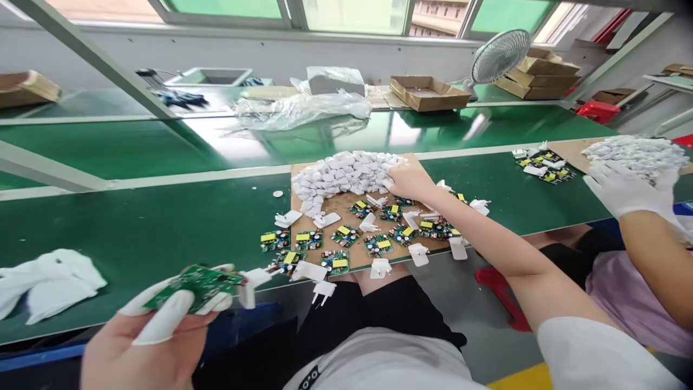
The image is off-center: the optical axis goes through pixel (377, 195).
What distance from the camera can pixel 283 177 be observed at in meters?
0.470

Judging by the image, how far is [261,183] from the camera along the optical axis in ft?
1.494

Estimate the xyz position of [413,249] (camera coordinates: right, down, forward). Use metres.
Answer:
(0.070, 0.138, 0.326)

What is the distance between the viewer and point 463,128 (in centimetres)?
103.3

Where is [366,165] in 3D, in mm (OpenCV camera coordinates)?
(-24, -92, 393)

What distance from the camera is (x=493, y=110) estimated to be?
45.21 inches

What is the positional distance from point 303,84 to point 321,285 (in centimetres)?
116.4

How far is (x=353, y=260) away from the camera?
333 mm

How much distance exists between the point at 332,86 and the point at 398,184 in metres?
0.757

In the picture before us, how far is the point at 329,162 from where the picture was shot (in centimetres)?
39.1

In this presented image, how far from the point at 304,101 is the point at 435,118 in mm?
610

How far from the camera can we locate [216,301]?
172mm

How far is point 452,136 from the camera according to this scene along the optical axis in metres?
1.148

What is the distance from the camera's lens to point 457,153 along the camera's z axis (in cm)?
56.4

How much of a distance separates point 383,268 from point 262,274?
18.2cm

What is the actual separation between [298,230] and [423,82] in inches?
46.24

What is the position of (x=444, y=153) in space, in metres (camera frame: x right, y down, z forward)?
(0.224, -0.182, 0.560)

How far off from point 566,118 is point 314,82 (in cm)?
146.3
